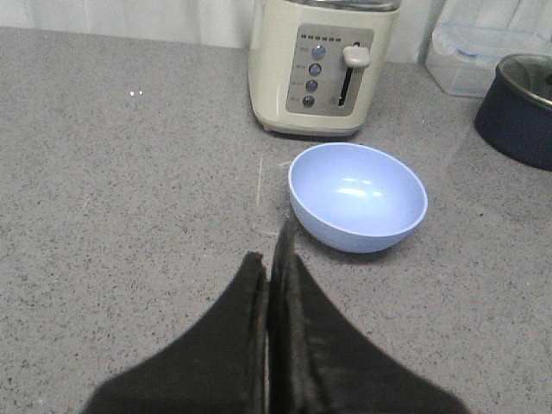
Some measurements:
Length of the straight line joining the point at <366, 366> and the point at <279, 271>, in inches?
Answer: Approx. 1.6in
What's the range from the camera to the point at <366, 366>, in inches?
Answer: Approx. 2.5in
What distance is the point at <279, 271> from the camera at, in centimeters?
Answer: Approx. 10.2cm
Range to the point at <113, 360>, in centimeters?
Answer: Approx. 31.1cm
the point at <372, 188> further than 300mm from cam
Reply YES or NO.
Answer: YES
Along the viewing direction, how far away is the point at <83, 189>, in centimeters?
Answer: Approx. 43.4cm
